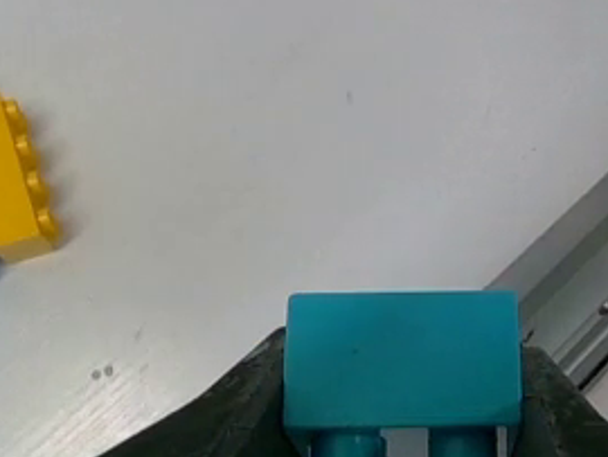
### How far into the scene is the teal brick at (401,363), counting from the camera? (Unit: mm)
about 119 millimetres

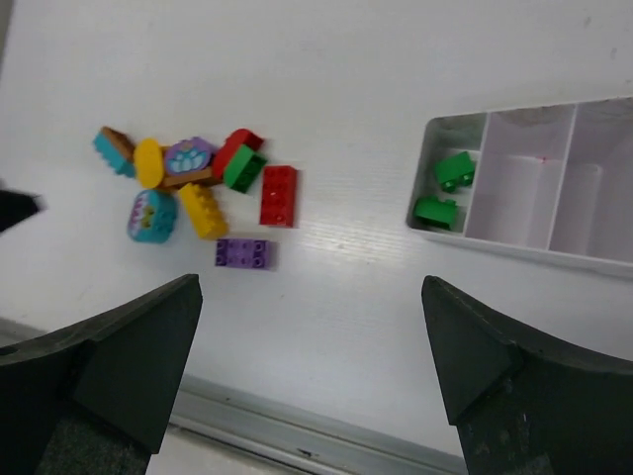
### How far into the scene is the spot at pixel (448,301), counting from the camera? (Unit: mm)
about 118 millimetres

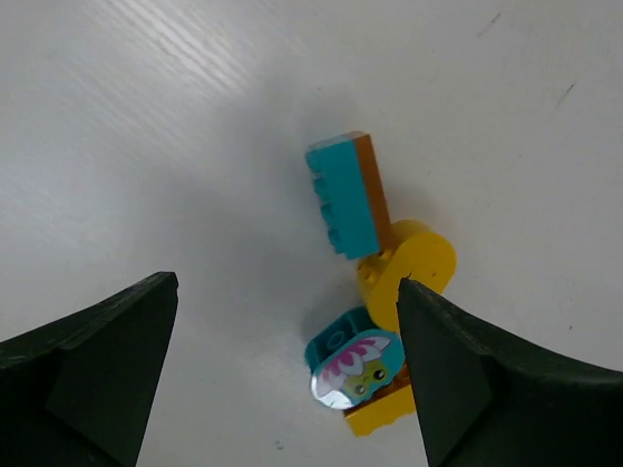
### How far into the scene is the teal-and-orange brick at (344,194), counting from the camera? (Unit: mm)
about 231 millimetres

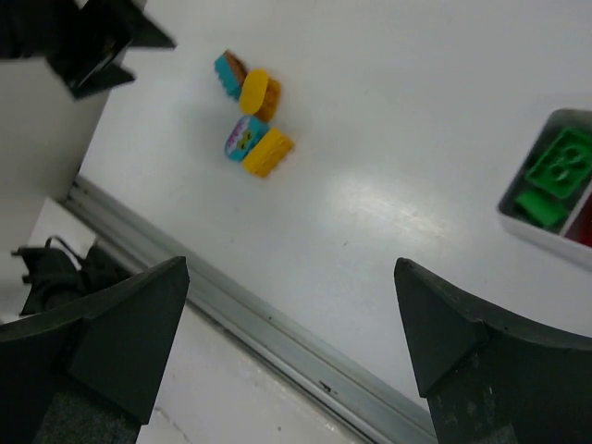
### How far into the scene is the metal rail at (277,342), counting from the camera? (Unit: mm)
about 440 millimetres

